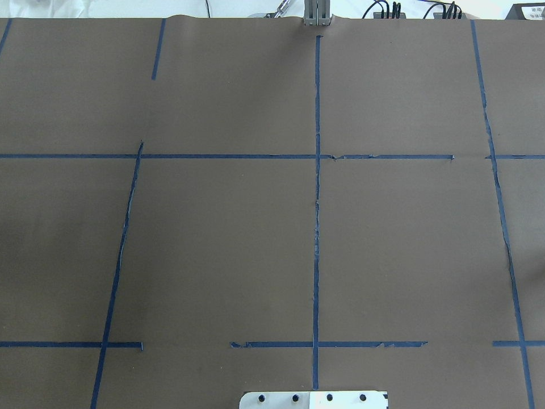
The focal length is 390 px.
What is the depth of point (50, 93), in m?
0.944
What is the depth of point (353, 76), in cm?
98.0
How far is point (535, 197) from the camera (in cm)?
86.4
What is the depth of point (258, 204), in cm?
85.7
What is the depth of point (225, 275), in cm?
80.1
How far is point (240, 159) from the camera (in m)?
0.897
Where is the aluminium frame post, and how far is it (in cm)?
(317, 12), 99.0 cm
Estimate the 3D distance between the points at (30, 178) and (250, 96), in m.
0.519
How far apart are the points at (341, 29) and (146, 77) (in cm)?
50.7
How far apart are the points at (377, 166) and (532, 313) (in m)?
0.436
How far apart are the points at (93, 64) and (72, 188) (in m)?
0.340
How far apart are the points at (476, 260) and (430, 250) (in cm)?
9.5
